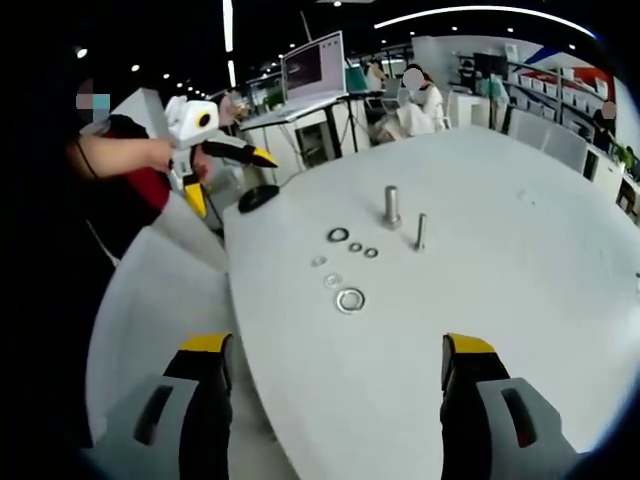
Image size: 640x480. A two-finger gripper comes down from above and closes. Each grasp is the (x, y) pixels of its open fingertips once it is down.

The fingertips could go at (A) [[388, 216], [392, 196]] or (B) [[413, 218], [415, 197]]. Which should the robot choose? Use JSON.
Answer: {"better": "A", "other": "misses"}

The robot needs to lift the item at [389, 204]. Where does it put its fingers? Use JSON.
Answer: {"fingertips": [[379, 207], [404, 207]]}

